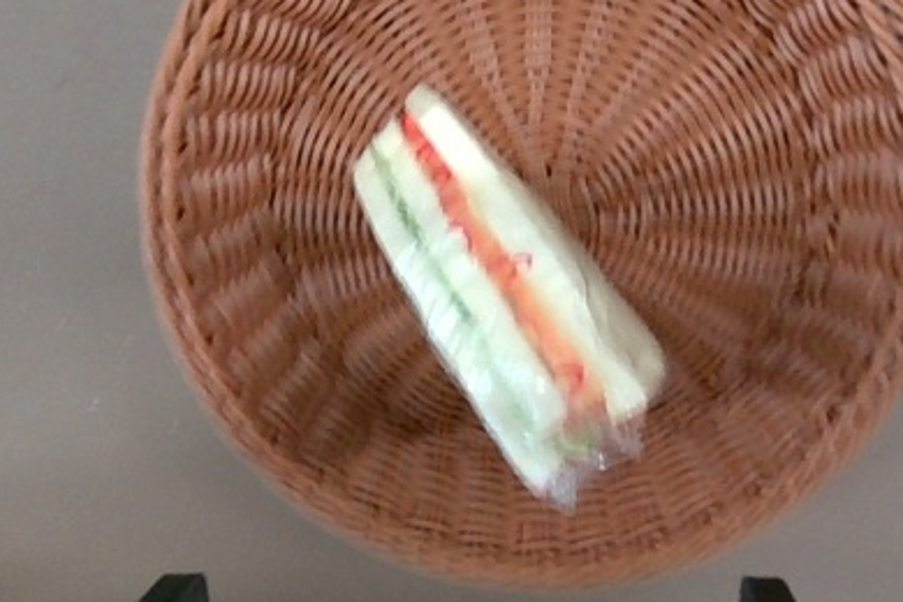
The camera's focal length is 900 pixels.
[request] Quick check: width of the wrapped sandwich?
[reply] 5.7 centimetres.
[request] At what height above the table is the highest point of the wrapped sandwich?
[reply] 12.7 centimetres.
